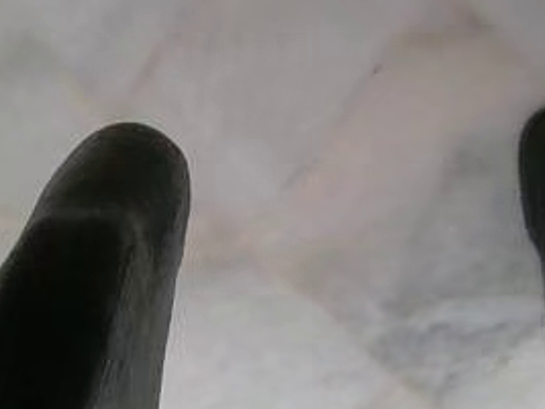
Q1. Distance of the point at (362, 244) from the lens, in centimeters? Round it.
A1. 63 centimeters

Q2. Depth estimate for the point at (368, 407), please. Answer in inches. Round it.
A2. 26 inches

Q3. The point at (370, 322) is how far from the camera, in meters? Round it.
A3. 0.64 meters

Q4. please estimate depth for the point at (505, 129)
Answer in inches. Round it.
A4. 23 inches

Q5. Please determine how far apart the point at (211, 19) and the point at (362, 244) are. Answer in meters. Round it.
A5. 0.20 meters

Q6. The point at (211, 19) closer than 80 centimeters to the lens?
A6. Yes

